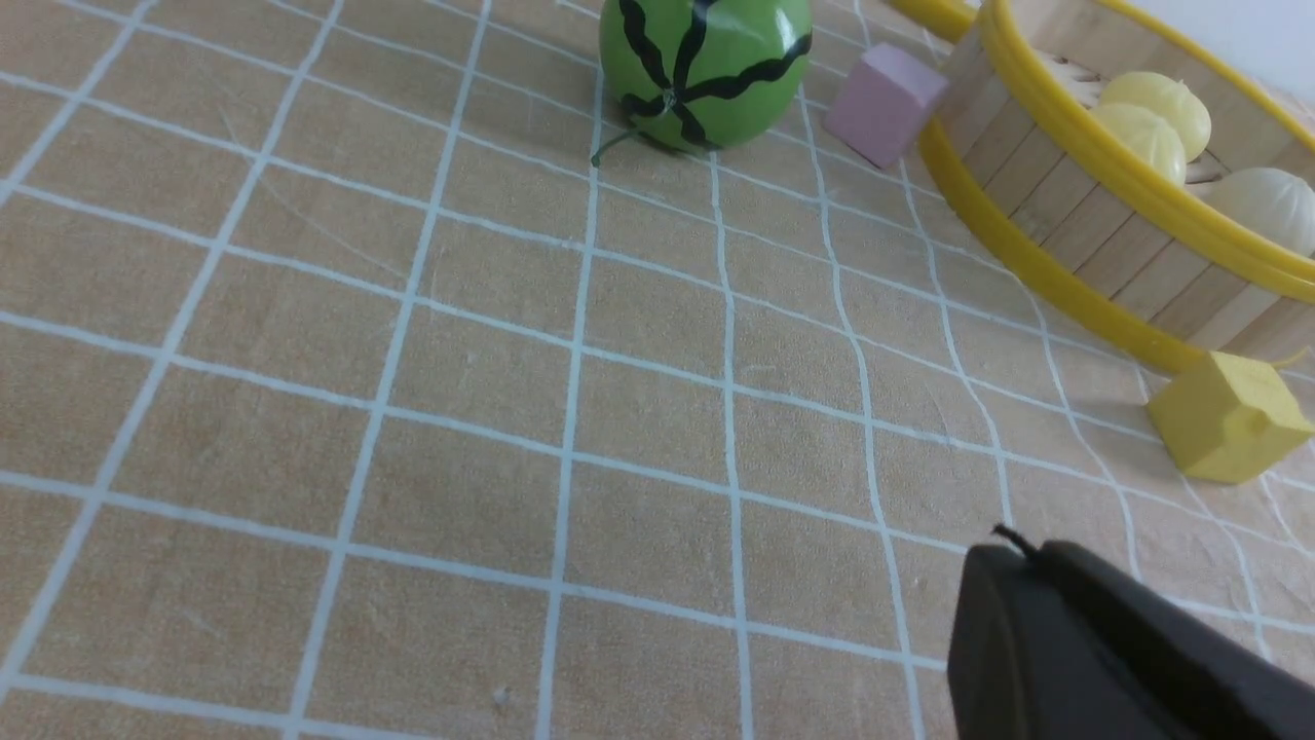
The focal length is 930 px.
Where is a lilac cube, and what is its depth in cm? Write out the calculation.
Position in the image: (884, 106)
Endpoints: (854, 149), (914, 57)
Apparent size = √((914 − 854)² + (149 − 57)²) = 110 px
Physical size ≈ 4.7 cm
Distance from the camera = focal length × physical size / apparent size = 930 × 4.7 / 110 = 39.7 cm
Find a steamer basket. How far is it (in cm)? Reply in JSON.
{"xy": [1171, 281], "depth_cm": 37.6}
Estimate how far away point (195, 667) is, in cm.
17.4
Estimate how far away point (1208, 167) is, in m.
0.51
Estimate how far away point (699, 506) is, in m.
0.25
